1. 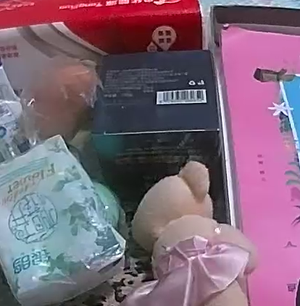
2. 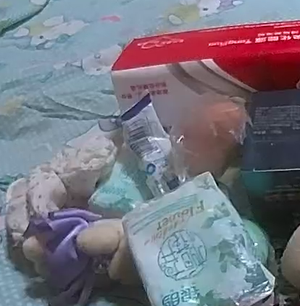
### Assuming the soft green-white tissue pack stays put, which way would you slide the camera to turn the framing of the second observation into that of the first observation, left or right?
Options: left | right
right

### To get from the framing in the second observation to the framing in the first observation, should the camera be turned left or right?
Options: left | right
right

